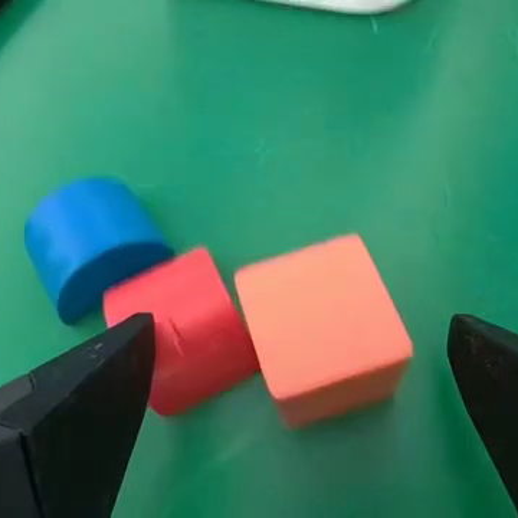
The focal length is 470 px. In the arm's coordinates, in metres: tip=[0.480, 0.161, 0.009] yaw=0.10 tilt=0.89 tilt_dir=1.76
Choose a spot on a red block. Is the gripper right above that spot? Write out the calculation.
Red block: at (177, 330)
Where the gripper would land: (301, 345)
Error right in the picture: about -0.027 m
Error up in the picture: about 0.001 m
Picture right, in the arm's axes = (cos(yaw), sin(yaw)) = (cos(0.10), sin(0.10)) = (0.995, 0.100)
Picture up, in the arm's axes = (-sin(yaw), cos(yaw)) = (-0.100, 0.995)
Move = error right * picture right + error up * picture up = -0.027 * (0.995, 0.100) + 0.001 * (-0.100, 0.995) = (-0.027, -0.002) m
New position = tip + move = (0.480, 0.161) + (-0.027, -0.002) = (0.453, 0.159) m
Distance to move = sqrt((-0.027)^2 + (-0.002)^2) = 0.027 m
Lined up (within 0.02 m)? 0.027 >= 0.02, so no
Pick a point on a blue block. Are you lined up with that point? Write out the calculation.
Blue block: at (89, 246)
Where the gripper would land: (301, 345)
Error right in the picture: about -0.053 m
Error up in the picture: about 0.025 m
Picture right, in the arm's axes = (cos(yaw), sin(yaw)) = (cos(0.10), sin(0.10)) = (0.995, 0.100)
Picture up, in the arm's axes = (-sin(yaw), cos(yaw)) = (-0.100, 0.995)
Move = error right * picture right + error up * picture up = -0.053 * (0.995, 0.100) + 0.025 * (-0.100, 0.995) = (-0.055, 0.020) m
New position = tip + move = (0.480, 0.161) + (-0.055, 0.020) = (0.425, 0.181) m
Distance to move = sqrt((-0.055)^2 + 0.020^2) = 0.059 m
Lined up (within 0.02 m)? 0.059 >= 0.02, so no
